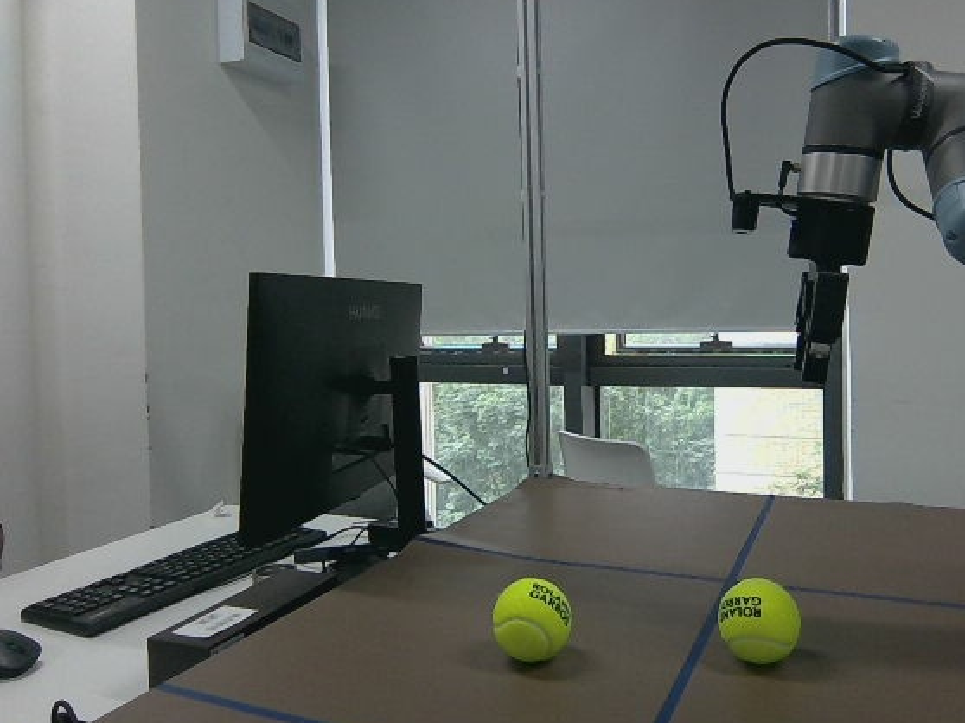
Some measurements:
Kindly provide the distance between the ball at 531,613 and the monitor at 332,428. Answer in cm. Number only.
Answer: 49.7
The ball at 531,613: how wide (cm)? Number only.
Answer: 6.6
The monitor at 332,428 and the ball at 531,613: which of them is farther from the lens?
Answer: monitor
